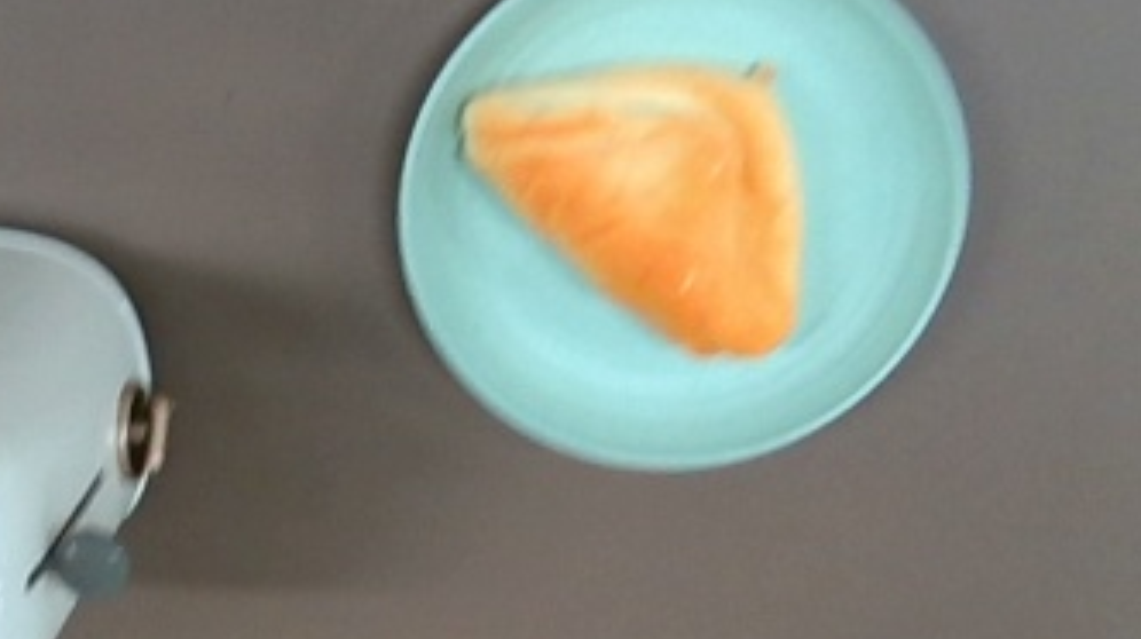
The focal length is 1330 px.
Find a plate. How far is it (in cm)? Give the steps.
Position in the image: (548, 355)
Opposite edges: (400, 199), (967, 199)
Span in pixels = 967 − 400 = 567 px
True span ≈ 20.5 cm
Depth = focal length × true span / span in pixels = 1330 × 20.5 / 567 = 48.1 cm
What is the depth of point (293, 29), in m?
0.481
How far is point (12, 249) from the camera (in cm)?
49.7
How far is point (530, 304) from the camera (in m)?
0.513
